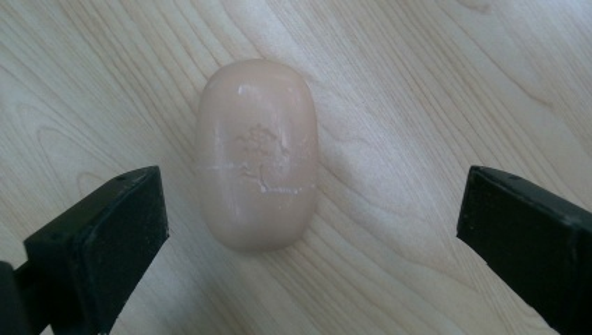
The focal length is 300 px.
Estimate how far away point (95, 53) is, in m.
0.150
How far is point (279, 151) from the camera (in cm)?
13.4
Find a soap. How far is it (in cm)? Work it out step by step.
Pixel: (256, 130)
Endpoints: (256, 60), (256, 250)
Span in the image = 250 - 60 = 190 px
Real span: about 8.8 cm
Distance from the camera = focal length * real span / span in the image = 300 * 8.8 / 190 = 13.9 cm
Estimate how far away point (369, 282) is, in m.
0.167
